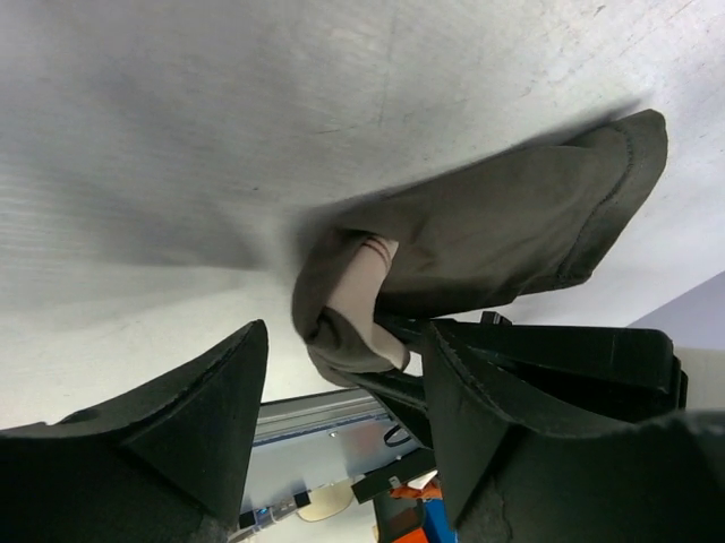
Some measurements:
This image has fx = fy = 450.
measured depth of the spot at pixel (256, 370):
133 mm
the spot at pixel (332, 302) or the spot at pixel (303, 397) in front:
the spot at pixel (332, 302)
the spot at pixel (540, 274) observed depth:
230 mm
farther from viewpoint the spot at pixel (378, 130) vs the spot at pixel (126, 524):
the spot at pixel (378, 130)
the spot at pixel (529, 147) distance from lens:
161 mm
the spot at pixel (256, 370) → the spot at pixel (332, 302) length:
31 mm
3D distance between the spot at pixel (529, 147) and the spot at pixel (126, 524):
160 mm
